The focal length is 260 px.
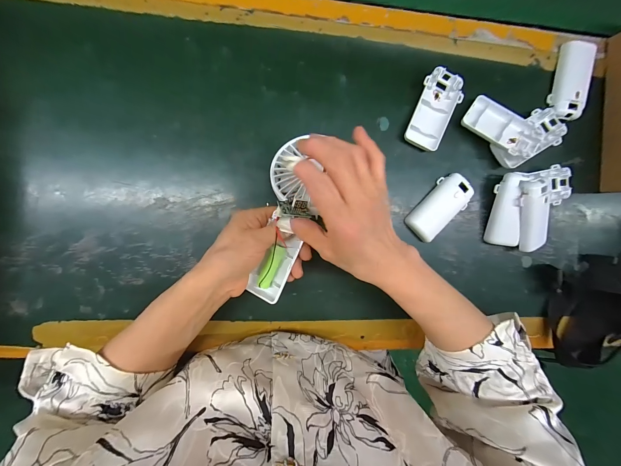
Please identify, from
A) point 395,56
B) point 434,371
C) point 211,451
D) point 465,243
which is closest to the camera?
point 211,451

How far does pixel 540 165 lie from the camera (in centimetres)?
36.3

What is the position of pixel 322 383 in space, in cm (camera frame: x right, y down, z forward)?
(1.2, 14.3, 25.0)

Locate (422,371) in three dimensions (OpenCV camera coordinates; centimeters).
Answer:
(13.3, 16.4, 31.1)

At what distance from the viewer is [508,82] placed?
1.145 feet

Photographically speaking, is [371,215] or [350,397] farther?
[350,397]

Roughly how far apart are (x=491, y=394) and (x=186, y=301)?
29.7 centimetres

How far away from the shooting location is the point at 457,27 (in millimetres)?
333

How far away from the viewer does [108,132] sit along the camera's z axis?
29.8 cm

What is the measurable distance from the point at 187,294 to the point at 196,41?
0.278 m

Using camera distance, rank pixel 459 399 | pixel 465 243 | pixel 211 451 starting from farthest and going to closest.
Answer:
pixel 465 243, pixel 459 399, pixel 211 451

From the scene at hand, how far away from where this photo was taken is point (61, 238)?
0.294 m

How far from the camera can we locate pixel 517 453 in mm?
208

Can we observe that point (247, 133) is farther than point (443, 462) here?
Yes

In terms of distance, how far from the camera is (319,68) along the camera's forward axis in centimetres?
31.2

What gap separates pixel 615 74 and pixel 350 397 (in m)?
0.533

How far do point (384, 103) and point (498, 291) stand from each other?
303 mm

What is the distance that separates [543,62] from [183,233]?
0.516 m

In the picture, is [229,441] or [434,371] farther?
[434,371]

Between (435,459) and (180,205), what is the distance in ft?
1.120

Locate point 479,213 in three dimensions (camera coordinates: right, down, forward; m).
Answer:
(0.231, -0.027, 0.356)

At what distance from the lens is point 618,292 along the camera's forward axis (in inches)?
13.39

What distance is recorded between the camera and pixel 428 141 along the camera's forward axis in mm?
325
